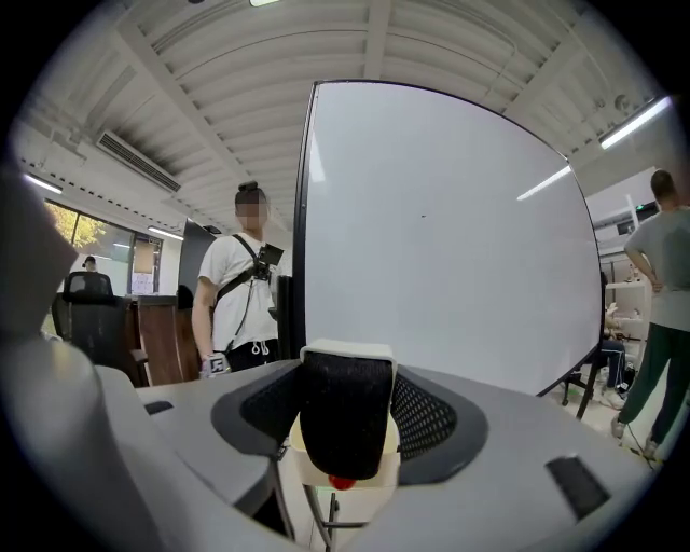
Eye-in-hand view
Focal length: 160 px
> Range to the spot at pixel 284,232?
3412 millimeters
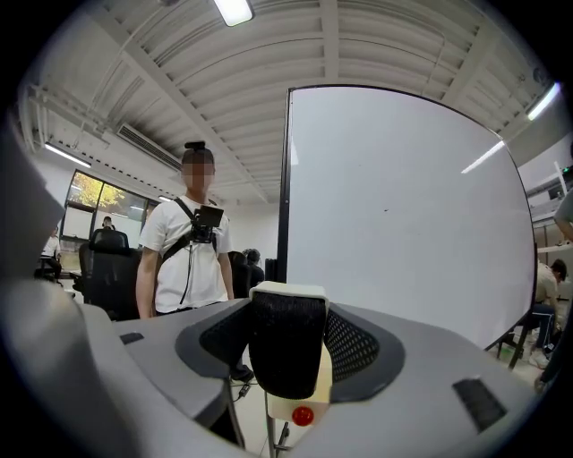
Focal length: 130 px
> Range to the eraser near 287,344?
88 millimeters
